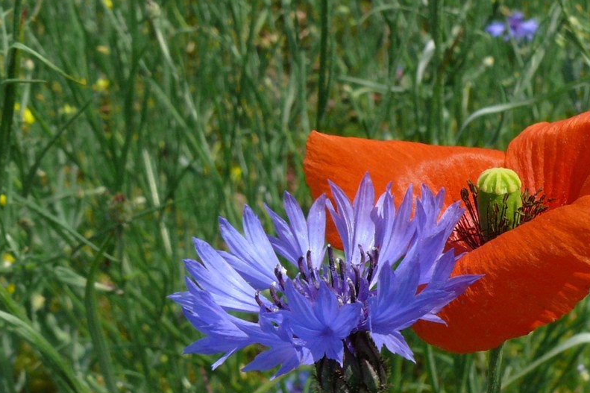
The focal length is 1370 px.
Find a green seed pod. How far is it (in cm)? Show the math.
Location: (498, 200)
Endpoints: (494, 237), (501, 168)
Span in pixels = √((501 - 494)² + (237 - 168)²) = 69 px
Real span ≈ 1.2 cm
Distance = focal length · real span / span in pixels = 1370 · 1.2 / 69 = 23.8 cm
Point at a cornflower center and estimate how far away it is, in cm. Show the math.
Location: (321, 276)
Endpoints: (256, 293), (377, 266)
Span in pixels = √((377 - 256)² + (293 - 266)²) = 124 px
Real span ≈ 2.2 cm
Distance = focal length · real span / span in pixels = 1370 · 2.2 / 124 = 24.3 cm
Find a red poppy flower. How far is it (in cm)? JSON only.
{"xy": [582, 192], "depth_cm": 24.7}
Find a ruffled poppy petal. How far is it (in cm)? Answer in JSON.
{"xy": [529, 276], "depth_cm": 22.5}
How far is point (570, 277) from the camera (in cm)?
22.3
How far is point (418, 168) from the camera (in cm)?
26.8
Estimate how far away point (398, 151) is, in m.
0.264
